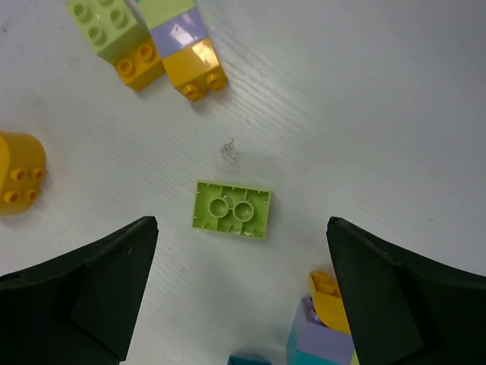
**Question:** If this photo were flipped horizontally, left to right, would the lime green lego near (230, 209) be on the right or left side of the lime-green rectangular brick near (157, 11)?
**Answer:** left

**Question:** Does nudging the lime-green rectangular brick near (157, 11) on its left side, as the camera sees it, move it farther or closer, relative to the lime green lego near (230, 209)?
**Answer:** closer

